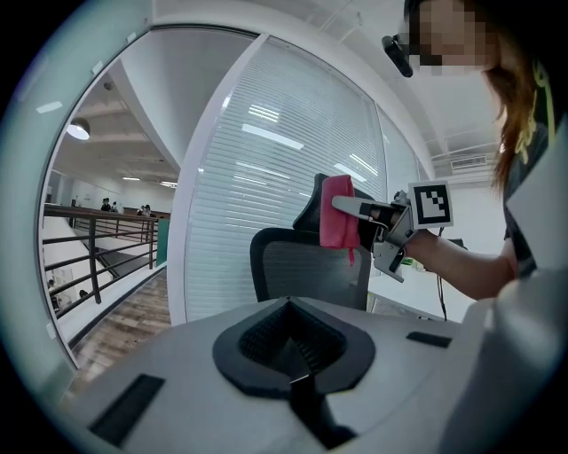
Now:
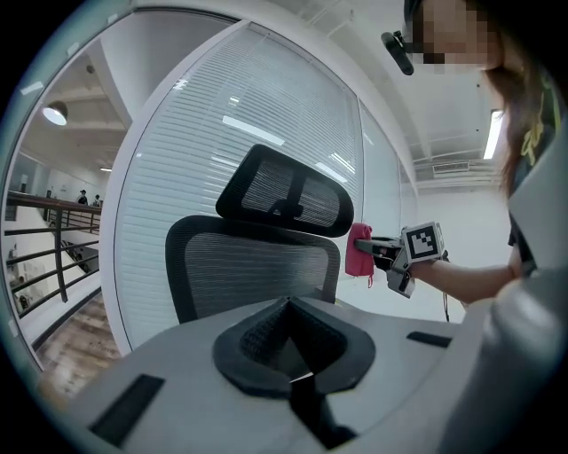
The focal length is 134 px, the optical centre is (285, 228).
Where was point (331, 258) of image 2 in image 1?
[363, 255]
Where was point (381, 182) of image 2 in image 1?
[401, 181]
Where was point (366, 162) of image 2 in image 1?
[386, 164]
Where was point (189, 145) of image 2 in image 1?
[246, 166]
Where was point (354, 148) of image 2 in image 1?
[375, 150]
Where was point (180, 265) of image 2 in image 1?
[260, 267]
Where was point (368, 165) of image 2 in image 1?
[389, 166]
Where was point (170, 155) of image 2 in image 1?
[231, 175]
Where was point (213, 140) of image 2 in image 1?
[264, 160]
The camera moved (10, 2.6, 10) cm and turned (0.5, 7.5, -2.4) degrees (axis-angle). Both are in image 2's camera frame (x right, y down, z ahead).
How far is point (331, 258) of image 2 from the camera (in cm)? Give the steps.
Match in image 1: (363, 255)
Lens distortion: too large to triangulate
Estimated depth ≈ 47.4 cm
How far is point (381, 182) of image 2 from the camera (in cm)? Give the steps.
Match in image 1: (401, 181)
Lens distortion: too large to triangulate
Estimated depth ≈ 99.6 cm
